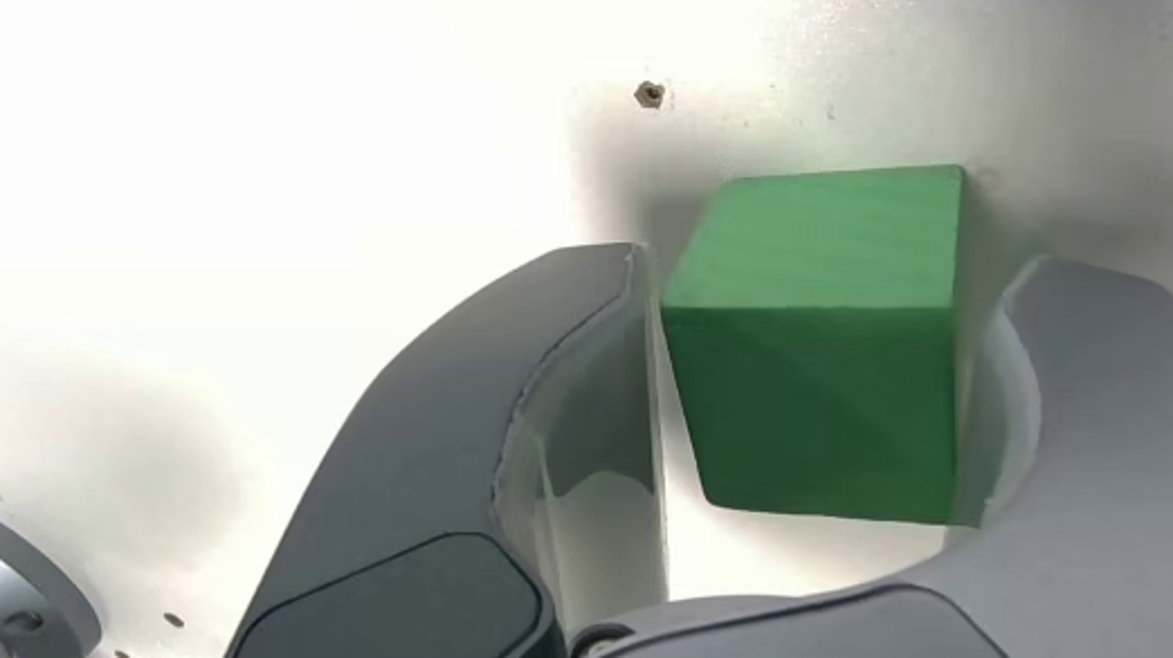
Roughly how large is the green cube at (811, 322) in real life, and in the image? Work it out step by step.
True span ~ 5.5 cm
Endpoints: (806, 514), (816, 172)
Apparent span = sqrt((816 - 806)**2 + (514 - 172)**2) = 342 px
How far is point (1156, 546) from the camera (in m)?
0.063
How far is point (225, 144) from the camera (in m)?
0.186
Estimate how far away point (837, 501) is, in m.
0.125
